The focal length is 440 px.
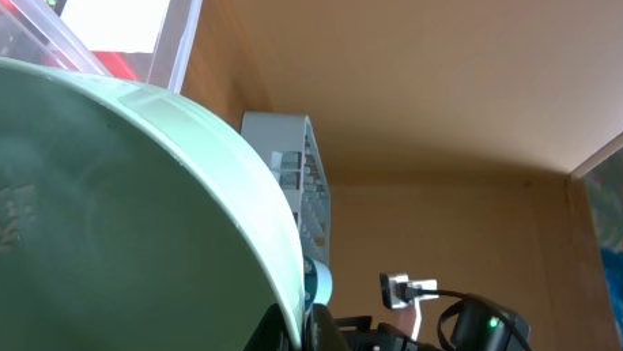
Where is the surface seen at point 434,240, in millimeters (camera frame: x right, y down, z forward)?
(314, 165, 1136)

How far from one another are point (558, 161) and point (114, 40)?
1054 millimetres

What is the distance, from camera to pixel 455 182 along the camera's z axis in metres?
1.15

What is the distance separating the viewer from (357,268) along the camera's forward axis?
1.14 meters

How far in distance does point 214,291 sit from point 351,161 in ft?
3.09

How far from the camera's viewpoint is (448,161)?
3.418ft

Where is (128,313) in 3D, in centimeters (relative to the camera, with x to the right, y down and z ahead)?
(-6.0, 4.5, 14.3)

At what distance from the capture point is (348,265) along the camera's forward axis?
114.7 cm

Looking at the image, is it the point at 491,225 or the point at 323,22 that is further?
the point at 491,225

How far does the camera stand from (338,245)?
1167mm

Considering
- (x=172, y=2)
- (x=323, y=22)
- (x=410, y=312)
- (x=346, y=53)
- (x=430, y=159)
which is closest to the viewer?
(x=172, y=2)

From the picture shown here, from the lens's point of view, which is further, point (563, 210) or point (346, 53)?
point (563, 210)

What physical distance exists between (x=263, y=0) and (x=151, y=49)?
17.31 inches

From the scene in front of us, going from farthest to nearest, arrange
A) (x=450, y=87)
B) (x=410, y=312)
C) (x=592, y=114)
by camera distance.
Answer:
(x=592, y=114), (x=450, y=87), (x=410, y=312)

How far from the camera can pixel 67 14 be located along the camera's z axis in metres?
0.23

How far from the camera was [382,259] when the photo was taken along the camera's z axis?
1137mm

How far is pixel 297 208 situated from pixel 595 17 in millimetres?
498

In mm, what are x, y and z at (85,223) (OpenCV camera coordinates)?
(-71, 15, 137)

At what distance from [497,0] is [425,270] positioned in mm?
702

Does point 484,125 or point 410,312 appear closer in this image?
point 410,312

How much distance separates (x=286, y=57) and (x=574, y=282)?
876 millimetres

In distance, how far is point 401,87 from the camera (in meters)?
0.79

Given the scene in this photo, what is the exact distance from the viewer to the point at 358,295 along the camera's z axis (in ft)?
3.68
